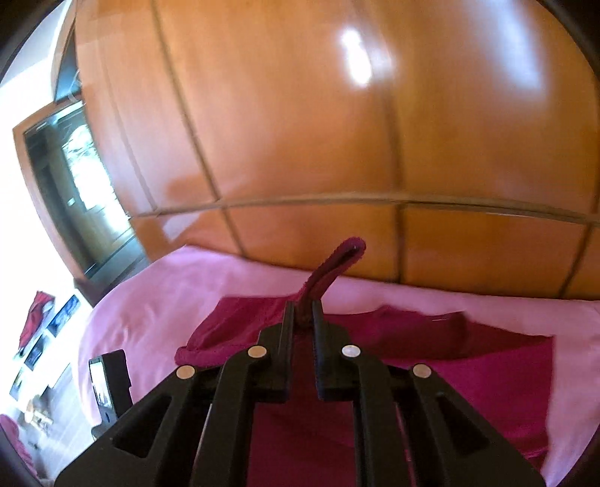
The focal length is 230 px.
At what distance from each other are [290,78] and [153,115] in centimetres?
41.7

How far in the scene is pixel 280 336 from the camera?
88 millimetres

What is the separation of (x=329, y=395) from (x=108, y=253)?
4027mm

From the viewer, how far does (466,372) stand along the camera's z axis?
0.200 meters

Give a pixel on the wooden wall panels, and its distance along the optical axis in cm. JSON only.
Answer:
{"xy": [300, 130], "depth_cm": 33.3}

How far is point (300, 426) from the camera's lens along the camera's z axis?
22.1 centimetres

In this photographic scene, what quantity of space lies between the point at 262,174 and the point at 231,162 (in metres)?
0.078

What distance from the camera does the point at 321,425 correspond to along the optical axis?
0.216m

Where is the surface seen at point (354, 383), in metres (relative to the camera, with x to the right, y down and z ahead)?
(0.018, 0.043, 0.064)

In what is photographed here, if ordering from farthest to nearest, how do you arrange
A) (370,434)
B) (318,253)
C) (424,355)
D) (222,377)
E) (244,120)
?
(318,253) > (244,120) > (424,355) > (222,377) > (370,434)

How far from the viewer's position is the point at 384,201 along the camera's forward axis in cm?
34.9

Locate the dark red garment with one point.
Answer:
[431, 360]

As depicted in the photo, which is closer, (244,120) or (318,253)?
(244,120)

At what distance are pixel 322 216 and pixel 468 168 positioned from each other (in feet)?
0.882

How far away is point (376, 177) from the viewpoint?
1.078ft

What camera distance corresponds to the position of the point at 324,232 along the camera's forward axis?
0.446 meters

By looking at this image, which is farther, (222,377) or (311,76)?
(311,76)

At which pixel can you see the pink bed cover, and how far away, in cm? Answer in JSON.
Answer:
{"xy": [161, 289], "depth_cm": 54.5}

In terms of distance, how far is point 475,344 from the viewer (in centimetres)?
22.6

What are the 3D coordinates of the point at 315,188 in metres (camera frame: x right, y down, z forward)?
(0.029, -0.104, 0.393)
